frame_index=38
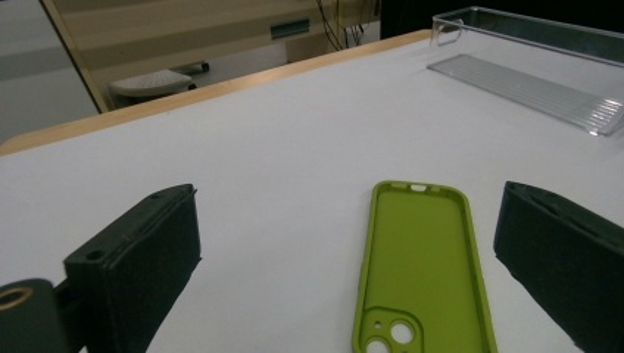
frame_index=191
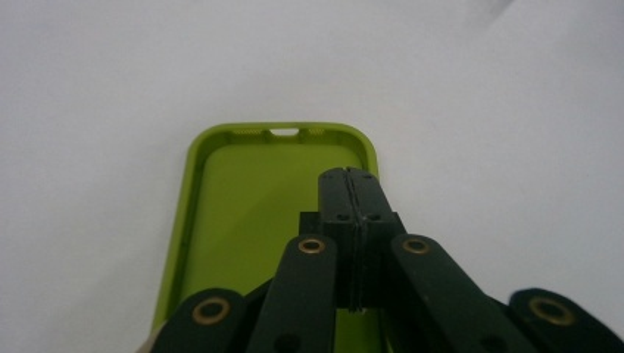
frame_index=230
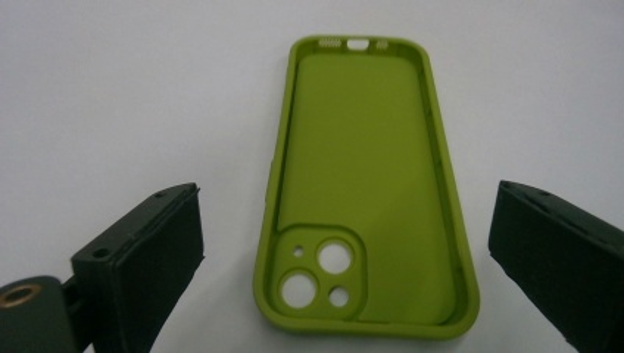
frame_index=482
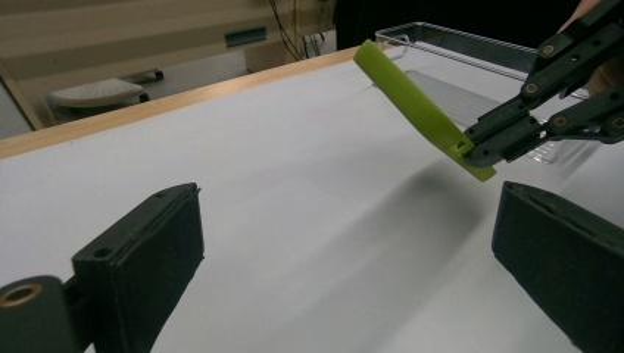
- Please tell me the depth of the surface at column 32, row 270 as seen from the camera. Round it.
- 0.22 metres
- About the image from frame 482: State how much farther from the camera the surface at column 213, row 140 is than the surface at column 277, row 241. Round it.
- 0.11 metres
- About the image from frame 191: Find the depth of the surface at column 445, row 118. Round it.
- 0.15 metres
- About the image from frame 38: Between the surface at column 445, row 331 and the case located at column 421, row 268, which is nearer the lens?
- The surface at column 445, row 331
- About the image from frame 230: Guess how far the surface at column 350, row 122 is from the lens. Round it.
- 0.16 metres
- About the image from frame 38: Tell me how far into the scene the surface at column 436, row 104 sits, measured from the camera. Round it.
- 0.40 metres
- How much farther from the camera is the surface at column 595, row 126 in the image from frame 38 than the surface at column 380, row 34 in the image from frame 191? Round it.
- 0.16 metres
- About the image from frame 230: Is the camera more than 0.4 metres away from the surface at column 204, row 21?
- No
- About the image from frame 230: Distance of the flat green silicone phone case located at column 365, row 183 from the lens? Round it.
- 0.14 metres
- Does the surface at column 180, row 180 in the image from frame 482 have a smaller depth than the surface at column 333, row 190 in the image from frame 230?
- No
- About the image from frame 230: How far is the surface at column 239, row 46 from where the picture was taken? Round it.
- 0.20 metres
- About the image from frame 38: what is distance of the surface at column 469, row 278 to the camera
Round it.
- 0.21 metres
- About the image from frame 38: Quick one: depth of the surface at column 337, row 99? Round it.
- 0.43 metres
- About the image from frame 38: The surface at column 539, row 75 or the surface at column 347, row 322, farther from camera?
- The surface at column 539, row 75
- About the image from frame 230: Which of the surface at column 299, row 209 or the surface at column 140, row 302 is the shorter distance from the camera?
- The surface at column 140, row 302
